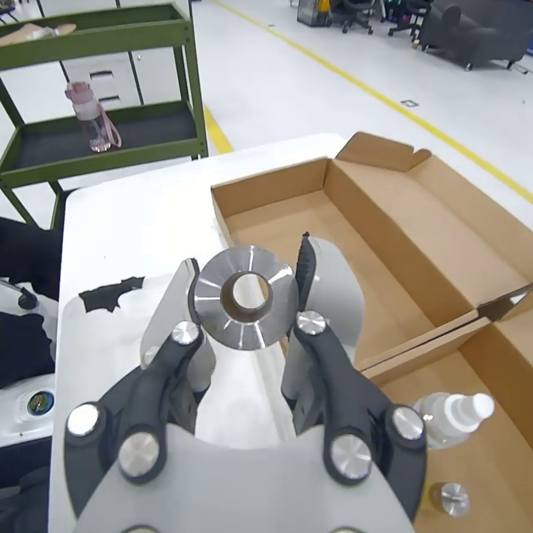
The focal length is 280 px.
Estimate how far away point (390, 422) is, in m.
0.067
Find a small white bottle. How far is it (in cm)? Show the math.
Pixel: (448, 415)
Edges: (448, 392), (467, 439)
Apparent span = √((467 − 448)² + (439 − 392)²) = 51 px
Physical span ≈ 3.5 cm
Depth = focal length × physical span ÷ apparent span = 280 × 3.5 ÷ 51 = 19.2 cm
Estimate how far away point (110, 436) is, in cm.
6.7
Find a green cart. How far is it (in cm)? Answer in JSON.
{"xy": [70, 44], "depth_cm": 63.3}
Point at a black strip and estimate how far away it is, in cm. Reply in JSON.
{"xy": [110, 293], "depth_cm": 28.8}
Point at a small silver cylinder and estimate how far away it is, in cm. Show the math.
Pixel: (450, 498)
Edges: (448, 482), (448, 514)
Apparent span = 514 − 482 = 32 px
Physical span ≈ 2.4 cm
Depth = focal length × physical span ÷ apparent span = 280 × 2.4 ÷ 32 = 21.0 cm
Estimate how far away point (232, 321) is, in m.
0.107
